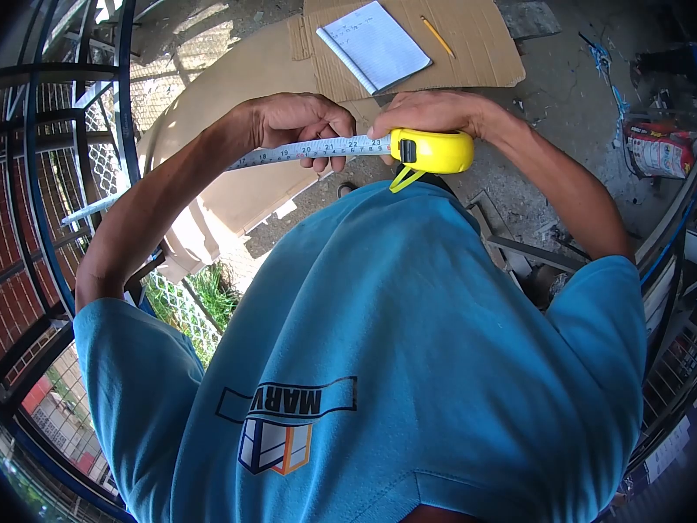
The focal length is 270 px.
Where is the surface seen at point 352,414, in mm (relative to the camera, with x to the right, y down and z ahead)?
(2, 95, 148)

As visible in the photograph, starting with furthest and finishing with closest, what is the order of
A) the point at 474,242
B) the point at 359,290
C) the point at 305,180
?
the point at 305,180, the point at 474,242, the point at 359,290

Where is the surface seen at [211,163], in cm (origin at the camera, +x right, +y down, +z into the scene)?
(-13.3, -9.4, 22.1)

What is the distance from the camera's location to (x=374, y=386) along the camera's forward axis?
16.8 centimetres

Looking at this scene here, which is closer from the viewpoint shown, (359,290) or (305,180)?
(359,290)

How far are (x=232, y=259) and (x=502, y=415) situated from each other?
60.91 inches

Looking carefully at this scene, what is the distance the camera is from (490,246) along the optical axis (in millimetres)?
1232

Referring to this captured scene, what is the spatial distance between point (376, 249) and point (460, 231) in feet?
0.488

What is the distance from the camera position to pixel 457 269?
293mm

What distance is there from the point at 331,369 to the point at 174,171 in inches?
8.47

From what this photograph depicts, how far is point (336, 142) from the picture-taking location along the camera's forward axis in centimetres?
26.9

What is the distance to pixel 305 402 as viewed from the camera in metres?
0.163

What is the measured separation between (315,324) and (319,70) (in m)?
0.494

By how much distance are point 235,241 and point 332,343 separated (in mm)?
1390

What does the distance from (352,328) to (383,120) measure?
195 millimetres

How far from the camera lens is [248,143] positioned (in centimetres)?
23.8

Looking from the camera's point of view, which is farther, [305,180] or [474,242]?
[305,180]

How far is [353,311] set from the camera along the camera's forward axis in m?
0.233

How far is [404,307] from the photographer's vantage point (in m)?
0.238

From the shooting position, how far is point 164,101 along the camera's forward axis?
105.5cm

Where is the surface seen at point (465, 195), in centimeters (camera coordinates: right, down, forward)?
(58.9, -33.0, 123.2)

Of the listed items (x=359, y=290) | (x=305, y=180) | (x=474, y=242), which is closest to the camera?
(x=359, y=290)
